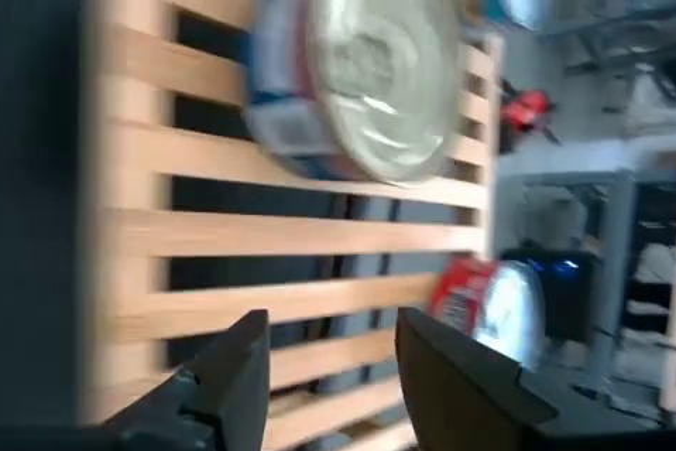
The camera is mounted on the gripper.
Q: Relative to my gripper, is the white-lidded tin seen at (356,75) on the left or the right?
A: Right for the white-lidded tin seen at (356,75).
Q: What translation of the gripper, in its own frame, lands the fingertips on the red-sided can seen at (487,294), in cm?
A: Move 9.7 centimeters to the right, 4.9 centimeters down and 12.3 centimeters forward.
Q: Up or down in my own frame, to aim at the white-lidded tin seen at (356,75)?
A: In the picture, up.
